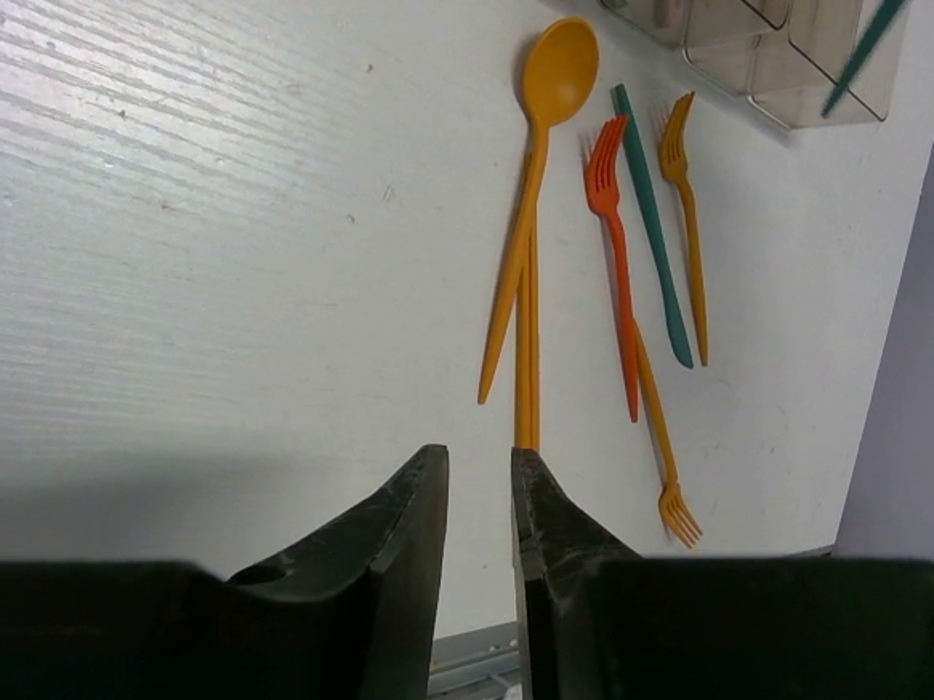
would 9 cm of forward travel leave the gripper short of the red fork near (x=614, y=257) yep
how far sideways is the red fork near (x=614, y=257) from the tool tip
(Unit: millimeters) right 66 mm
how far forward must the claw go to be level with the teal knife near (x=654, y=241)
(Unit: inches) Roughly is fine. ~9 in
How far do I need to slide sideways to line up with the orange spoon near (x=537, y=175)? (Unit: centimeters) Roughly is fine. right 2 cm
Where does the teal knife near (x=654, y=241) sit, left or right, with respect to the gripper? right
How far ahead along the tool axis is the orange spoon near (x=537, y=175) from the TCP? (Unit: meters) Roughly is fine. ~0.18 m
